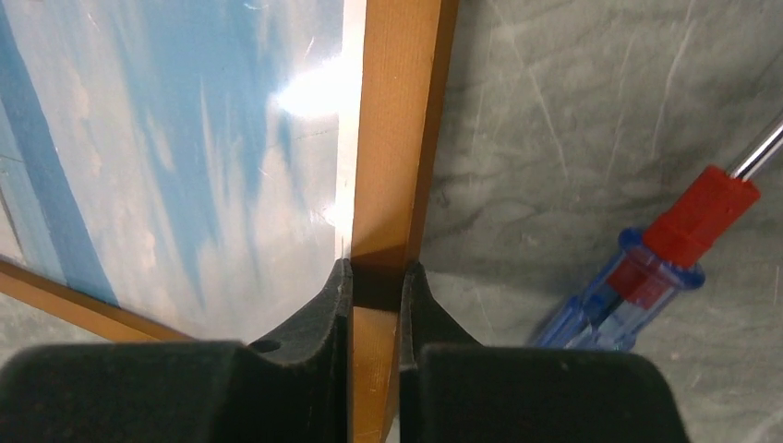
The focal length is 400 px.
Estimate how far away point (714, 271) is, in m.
0.12
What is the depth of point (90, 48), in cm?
15.4
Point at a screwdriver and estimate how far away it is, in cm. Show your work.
Pixel: (654, 269)
Edges: (653, 223), (704, 280)
Span in the image = √((704 − 653)² + (280 − 223)²) = 76 px
Physical span ≈ 2.0 cm
Depth = focal length × physical span / span in the image = 400 × 2.0 / 76 = 10.5 cm
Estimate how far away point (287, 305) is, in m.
0.18
